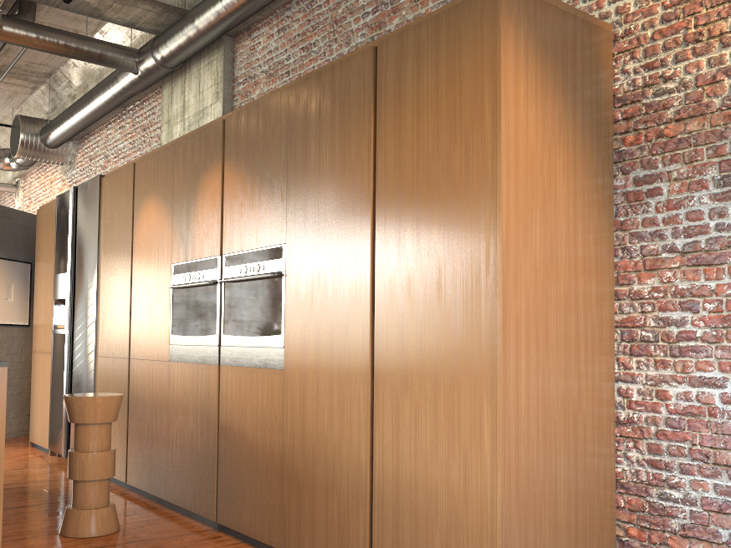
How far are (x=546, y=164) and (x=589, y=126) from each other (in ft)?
1.36

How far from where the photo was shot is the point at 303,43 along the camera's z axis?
639 centimetres

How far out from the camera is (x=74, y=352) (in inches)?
312

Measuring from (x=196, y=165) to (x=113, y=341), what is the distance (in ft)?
7.30

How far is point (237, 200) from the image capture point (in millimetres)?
5235

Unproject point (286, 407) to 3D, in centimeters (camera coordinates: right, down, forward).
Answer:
(-49, 83, 458)

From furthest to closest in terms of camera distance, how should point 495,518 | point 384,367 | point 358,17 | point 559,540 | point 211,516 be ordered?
point 358,17 → point 211,516 → point 384,367 → point 559,540 → point 495,518

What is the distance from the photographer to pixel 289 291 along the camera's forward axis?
4.63 metres

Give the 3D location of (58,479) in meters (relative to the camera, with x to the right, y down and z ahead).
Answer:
(-2.98, 1.99, 7.13)

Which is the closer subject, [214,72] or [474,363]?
[474,363]

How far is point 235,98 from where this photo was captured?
24.1 ft

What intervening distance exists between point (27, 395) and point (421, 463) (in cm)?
847

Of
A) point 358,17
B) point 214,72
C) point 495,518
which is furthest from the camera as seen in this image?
point 214,72

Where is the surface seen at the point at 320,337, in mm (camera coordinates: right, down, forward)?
(-262, 370, 4328)

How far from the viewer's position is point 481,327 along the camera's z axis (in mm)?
3336

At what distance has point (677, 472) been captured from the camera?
3.51m

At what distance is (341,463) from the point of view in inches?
161

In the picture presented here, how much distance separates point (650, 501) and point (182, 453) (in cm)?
354

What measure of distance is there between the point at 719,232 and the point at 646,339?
2.03 ft

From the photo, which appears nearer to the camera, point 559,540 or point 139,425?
point 559,540

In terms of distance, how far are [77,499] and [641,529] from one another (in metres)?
3.72

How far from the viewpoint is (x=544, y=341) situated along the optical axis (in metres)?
3.42

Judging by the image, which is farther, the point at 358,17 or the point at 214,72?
the point at 214,72
